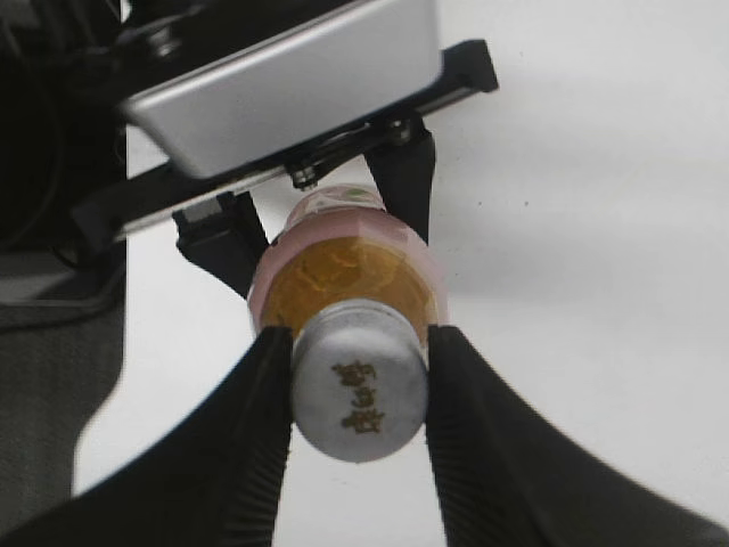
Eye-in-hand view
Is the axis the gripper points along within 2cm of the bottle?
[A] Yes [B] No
A

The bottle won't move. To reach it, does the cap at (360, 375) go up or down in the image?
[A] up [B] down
A

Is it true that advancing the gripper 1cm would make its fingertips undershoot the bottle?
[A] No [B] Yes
B

